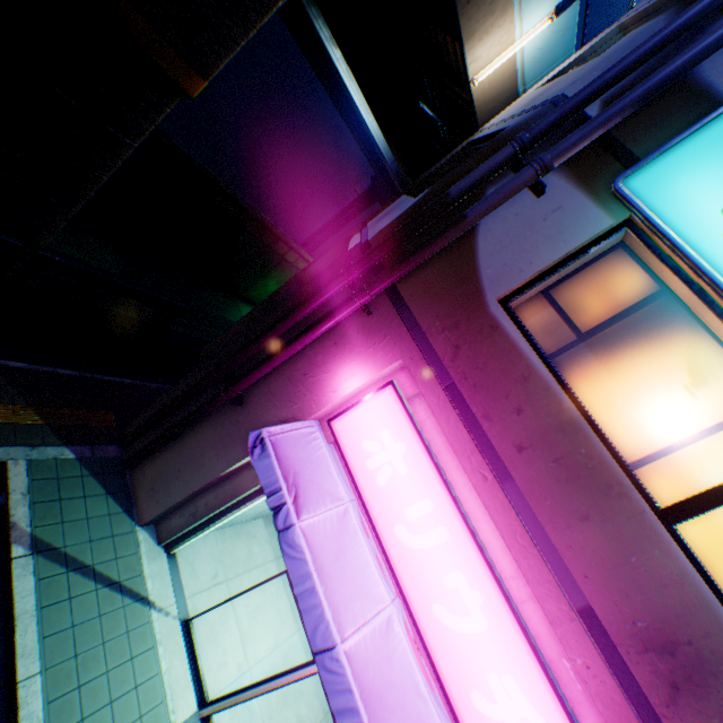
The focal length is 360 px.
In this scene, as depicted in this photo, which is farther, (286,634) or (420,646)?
(286,634)

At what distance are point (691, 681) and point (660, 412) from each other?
7.83 feet

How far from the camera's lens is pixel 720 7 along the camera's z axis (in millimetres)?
3729

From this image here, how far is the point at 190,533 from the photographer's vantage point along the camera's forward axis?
6164mm

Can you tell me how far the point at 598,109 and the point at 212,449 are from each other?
6996 mm

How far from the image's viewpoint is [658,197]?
12.4ft

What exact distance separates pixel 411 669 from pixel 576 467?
2943mm

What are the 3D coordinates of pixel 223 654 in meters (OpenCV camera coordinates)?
(-2.37, 5.01, 6.18)

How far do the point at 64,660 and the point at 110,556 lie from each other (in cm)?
129

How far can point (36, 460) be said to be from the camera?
5.48 meters

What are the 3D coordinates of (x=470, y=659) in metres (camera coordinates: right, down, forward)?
(1.15, 3.15, 3.83)

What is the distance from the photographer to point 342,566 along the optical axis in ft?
14.5

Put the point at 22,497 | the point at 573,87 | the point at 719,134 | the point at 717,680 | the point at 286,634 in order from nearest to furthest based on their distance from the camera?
the point at 717,680
the point at 719,134
the point at 573,87
the point at 22,497
the point at 286,634

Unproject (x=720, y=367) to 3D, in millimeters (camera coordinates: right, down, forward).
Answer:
(3820, 66, 3850)

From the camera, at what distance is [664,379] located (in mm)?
4031

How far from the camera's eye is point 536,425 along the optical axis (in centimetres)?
392

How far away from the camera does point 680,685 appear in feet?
10.1

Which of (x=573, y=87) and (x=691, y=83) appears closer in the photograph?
(x=691, y=83)

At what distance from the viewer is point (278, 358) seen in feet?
17.0

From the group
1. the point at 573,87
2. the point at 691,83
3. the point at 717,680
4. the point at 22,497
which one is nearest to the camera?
the point at 717,680

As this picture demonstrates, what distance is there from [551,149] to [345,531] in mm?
5189

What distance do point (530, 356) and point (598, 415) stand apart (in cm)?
111

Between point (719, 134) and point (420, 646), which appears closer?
point (719, 134)
